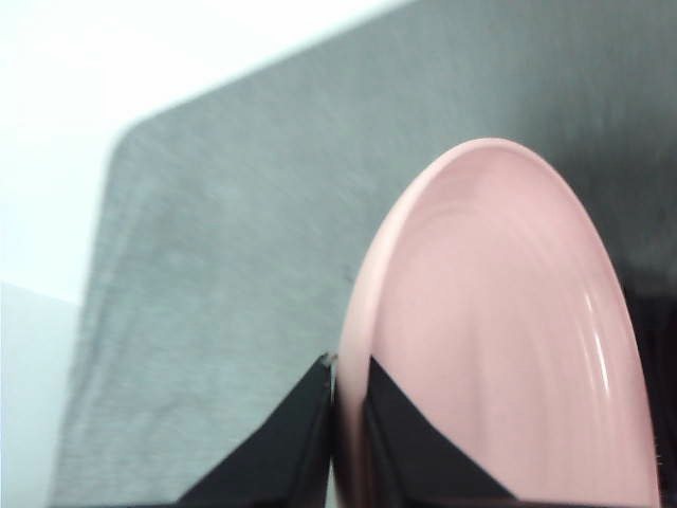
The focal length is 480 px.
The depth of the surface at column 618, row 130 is 35.9 centimeters.
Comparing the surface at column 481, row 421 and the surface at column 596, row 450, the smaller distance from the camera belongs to the surface at column 481, row 421.
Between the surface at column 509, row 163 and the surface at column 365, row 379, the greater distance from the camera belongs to the surface at column 509, row 163.
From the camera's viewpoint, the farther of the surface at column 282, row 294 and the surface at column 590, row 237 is the surface at column 282, row 294.
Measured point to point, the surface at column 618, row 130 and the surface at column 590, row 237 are 17.4 centimeters apart.
